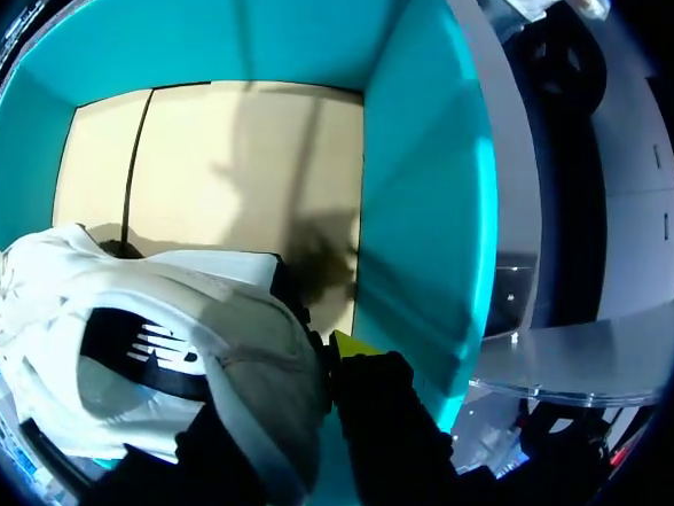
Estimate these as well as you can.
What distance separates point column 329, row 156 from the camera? 0.190 m
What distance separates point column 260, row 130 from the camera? 0.177 m
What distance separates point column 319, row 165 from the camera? 0.189 m
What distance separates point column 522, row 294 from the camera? 0.258 m
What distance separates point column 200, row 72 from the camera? 0.146 m
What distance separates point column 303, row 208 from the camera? 0.189 m
